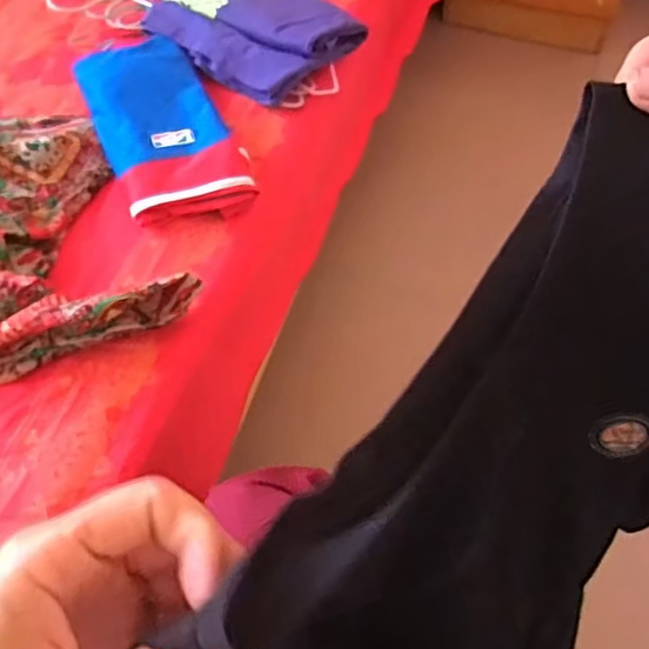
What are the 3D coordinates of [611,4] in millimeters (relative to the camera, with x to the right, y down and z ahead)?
(652, -726, 1398)

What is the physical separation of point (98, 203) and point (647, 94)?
556mm

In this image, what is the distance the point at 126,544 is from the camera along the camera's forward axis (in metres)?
0.23

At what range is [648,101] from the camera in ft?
0.83

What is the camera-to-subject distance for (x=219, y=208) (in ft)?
2.18

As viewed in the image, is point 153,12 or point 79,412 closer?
point 79,412

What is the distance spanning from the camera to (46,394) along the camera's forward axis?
1.855ft

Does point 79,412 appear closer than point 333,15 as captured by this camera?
Yes

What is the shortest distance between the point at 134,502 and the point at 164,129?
0.57 metres

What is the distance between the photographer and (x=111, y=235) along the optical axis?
2.143 ft

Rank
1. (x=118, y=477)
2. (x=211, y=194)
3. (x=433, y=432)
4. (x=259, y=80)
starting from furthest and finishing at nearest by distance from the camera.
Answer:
(x=259, y=80) → (x=211, y=194) → (x=118, y=477) → (x=433, y=432)

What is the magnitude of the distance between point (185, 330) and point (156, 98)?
0.991 ft

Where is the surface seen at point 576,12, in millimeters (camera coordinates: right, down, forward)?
(590, -730, 1446)

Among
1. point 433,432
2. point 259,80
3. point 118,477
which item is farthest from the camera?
point 259,80

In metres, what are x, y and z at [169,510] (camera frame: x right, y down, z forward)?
(-0.050, 0.059, 0.227)

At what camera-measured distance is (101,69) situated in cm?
76.1

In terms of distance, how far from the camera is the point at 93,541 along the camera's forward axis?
0.22m

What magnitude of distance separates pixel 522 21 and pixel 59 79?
1146 millimetres

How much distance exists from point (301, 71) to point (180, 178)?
0.22 metres

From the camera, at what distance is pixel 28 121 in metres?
0.74

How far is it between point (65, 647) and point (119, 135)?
23.21 inches

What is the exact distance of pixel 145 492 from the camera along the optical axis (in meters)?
0.23

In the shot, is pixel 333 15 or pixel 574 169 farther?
pixel 333 15
